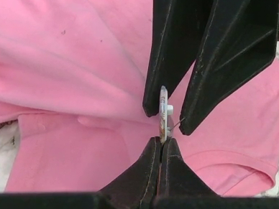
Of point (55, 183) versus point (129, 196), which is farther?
point (55, 183)

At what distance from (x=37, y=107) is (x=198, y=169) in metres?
0.182

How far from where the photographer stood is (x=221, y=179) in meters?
0.318

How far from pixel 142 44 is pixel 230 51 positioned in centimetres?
22.1

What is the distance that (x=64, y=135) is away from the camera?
0.291 meters

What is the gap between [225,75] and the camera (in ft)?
0.520

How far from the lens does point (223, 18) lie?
0.133 meters

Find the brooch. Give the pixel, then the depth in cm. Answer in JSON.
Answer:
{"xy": [163, 112], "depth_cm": 14.2}

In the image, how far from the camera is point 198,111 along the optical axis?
0.149 metres

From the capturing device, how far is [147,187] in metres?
0.083

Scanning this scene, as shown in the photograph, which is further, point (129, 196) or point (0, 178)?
point (0, 178)

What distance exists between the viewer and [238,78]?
168 millimetres

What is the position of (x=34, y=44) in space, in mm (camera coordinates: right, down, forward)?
(-112, -64, 320)

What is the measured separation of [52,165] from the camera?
27.8cm

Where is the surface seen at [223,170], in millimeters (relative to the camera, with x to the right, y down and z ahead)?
(99, 78, 323)

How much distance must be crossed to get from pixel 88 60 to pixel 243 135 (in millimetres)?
211

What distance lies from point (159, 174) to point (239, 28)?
9.5 centimetres

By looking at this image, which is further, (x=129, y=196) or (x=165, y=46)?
(x=165, y=46)
